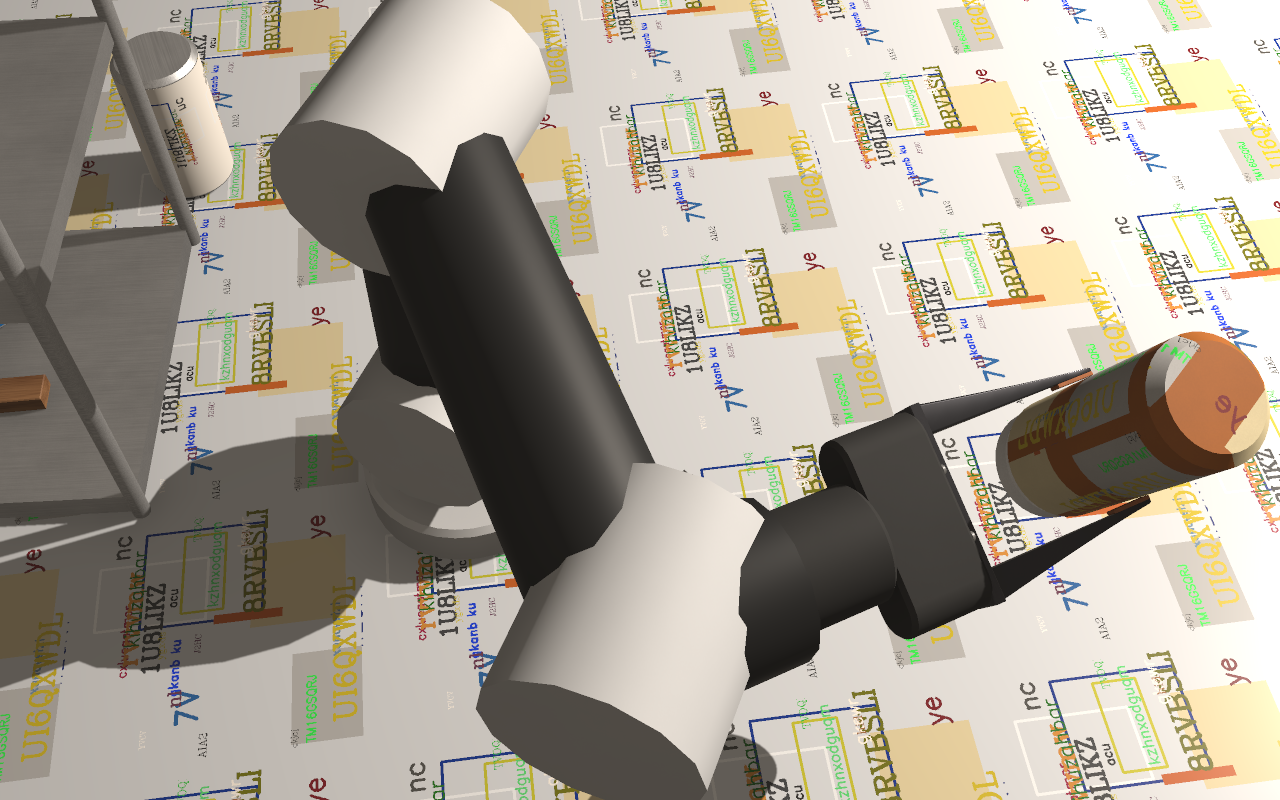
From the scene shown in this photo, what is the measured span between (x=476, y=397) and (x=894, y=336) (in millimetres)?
501

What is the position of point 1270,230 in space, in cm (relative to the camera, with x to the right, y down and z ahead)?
(49.4, -13.3, 113.8)

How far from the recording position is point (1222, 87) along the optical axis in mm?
1240

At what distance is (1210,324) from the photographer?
42.57 inches

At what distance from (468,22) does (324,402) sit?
40.2 cm

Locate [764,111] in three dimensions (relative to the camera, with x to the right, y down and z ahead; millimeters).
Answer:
(106, -245, 1231)

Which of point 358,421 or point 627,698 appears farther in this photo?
point 358,421

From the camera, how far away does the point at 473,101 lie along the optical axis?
71.3 centimetres

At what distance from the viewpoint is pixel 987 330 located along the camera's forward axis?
3.548 feet

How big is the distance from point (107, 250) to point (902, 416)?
69.9 cm

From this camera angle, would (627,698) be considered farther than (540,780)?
No

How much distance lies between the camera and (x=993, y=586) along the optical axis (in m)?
0.683

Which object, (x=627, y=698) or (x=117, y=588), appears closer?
(x=627, y=698)

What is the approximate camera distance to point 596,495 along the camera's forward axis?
62.7 centimetres

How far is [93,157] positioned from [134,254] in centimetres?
14.5

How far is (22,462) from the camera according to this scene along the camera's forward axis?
1.002 m

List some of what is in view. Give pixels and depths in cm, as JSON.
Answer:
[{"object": "can", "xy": [179, 111], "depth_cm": 110.8}]

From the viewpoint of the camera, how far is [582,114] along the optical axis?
4.044 feet
